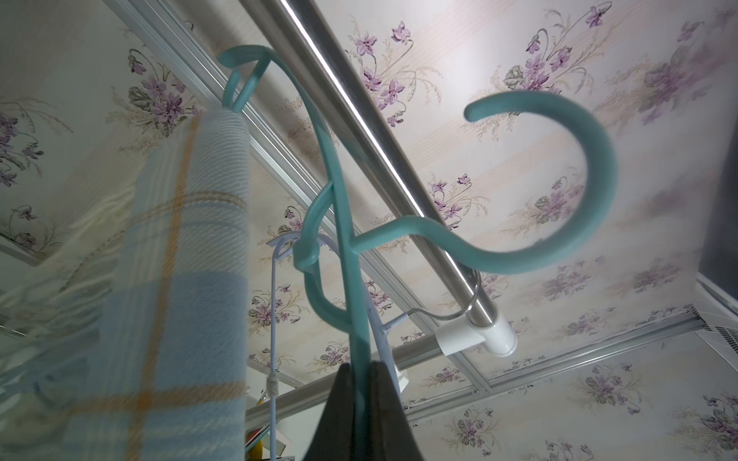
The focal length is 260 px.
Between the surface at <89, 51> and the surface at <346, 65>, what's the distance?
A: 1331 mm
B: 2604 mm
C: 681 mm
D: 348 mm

D

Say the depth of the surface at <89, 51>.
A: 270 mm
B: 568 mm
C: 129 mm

A

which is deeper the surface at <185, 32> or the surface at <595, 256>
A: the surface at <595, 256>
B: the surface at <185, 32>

A

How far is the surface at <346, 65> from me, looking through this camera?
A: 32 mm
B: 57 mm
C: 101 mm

C

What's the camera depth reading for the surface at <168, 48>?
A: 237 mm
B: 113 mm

A

